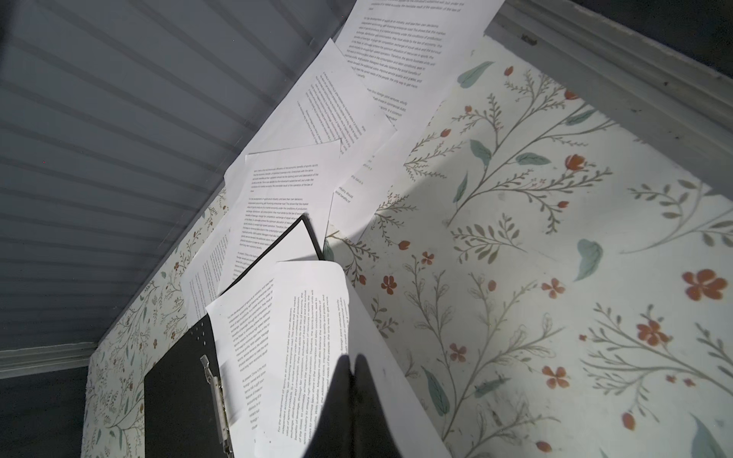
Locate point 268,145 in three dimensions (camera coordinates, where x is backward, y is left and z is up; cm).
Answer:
(-42.4, 14.1, 11.9)

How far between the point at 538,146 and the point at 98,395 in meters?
0.983

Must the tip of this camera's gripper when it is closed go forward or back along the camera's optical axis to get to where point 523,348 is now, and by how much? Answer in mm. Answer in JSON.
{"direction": "forward", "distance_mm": 90}

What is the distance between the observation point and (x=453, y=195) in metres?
0.236

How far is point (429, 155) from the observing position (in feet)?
0.847

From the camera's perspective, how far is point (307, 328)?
289 millimetres

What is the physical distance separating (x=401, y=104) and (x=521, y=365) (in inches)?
9.95

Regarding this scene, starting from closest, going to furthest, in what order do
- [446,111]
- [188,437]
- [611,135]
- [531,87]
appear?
1. [611,135]
2. [531,87]
3. [446,111]
4. [188,437]

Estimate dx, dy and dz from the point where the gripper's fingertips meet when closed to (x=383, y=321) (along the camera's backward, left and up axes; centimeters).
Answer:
(-15.6, -3.0, -3.9)

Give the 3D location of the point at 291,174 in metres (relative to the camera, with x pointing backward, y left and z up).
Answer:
(-0.374, 0.090, 0.066)

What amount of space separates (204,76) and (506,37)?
0.394 meters

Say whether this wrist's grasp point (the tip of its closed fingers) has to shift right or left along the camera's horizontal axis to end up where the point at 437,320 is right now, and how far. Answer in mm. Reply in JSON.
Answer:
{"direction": "right", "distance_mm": 73}

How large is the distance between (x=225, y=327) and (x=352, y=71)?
38.6cm

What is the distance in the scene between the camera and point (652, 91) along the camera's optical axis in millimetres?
176

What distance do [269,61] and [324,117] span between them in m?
0.144

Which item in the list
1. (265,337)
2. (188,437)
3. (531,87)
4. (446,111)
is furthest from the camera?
(188,437)

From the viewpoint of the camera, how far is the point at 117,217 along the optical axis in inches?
19.46

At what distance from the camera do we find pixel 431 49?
281mm

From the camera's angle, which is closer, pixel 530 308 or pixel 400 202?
pixel 530 308

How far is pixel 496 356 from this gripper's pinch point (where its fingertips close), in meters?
0.153

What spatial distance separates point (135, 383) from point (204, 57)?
60.0 cm

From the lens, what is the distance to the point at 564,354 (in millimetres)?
172

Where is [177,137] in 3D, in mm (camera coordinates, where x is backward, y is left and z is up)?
(-432, 296, 134)

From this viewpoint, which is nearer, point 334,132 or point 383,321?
point 383,321

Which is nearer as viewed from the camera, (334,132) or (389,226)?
(389,226)

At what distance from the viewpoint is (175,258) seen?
53.7cm

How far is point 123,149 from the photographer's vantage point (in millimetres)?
410
